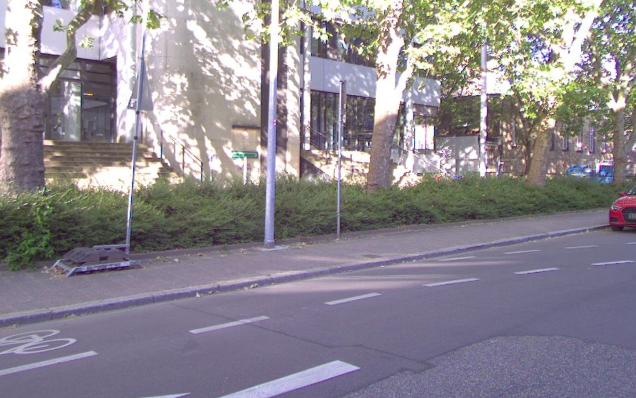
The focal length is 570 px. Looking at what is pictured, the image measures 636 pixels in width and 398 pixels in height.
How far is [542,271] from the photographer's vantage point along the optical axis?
29.9 ft

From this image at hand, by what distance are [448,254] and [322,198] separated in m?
3.12

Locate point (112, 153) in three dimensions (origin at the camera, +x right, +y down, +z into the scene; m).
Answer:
(-6.34, -1.34, 16.84)

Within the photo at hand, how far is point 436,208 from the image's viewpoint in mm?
15114

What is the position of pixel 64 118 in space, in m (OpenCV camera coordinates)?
(-10.15, -3.05, 21.57)

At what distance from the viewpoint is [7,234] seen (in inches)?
300

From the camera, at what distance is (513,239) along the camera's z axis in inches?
529

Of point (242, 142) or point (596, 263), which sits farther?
point (242, 142)

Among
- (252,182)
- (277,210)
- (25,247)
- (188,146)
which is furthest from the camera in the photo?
(188,146)

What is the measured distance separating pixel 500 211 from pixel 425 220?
370 cm

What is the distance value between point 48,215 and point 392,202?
8.14 metres

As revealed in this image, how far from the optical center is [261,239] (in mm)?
10650

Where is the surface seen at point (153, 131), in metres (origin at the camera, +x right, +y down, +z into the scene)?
(-5.58, -2.19, 18.60)

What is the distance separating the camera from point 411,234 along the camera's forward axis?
13.0 metres

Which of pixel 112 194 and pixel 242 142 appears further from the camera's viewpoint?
pixel 242 142

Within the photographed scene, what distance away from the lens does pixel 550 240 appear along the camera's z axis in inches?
534

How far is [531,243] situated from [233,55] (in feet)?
38.4

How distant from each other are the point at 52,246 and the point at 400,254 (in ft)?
19.5

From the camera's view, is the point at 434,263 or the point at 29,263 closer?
the point at 29,263

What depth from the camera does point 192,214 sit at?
10.0 metres

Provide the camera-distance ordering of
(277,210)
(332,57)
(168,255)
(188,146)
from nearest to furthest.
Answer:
(168,255) < (277,210) < (188,146) < (332,57)

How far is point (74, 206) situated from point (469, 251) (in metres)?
7.51

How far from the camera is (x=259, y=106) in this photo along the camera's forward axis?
68.2 ft
